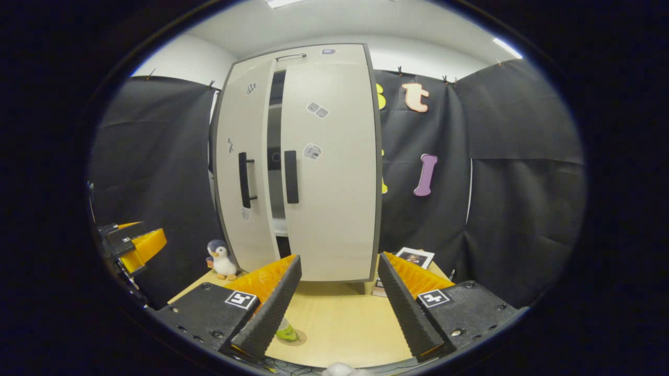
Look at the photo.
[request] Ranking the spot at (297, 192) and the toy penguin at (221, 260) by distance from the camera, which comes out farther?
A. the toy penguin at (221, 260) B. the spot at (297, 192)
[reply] A
